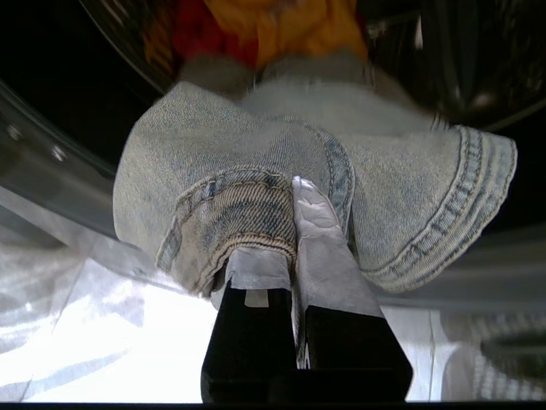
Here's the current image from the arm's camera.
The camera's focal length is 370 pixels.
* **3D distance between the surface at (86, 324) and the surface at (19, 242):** 21.2 cm
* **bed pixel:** Bed not visible
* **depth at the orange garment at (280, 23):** 47.8 cm
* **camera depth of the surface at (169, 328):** 65.7 cm
